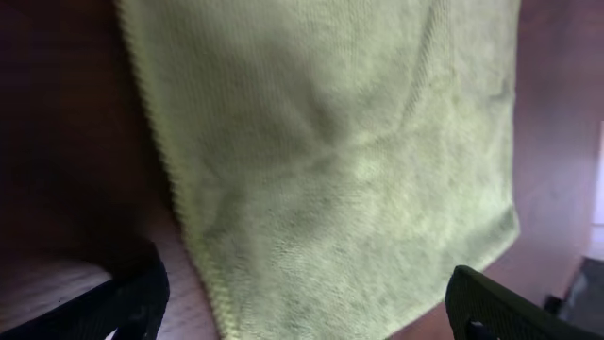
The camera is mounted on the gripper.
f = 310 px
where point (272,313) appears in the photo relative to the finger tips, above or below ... Below.
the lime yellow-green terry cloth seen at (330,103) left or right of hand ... Right.
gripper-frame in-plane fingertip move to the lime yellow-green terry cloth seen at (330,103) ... Right 1.2 cm, then up 3.9 cm.
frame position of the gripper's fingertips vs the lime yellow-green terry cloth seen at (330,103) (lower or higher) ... Lower.
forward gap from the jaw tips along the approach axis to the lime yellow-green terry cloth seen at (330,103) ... 6.2 cm.
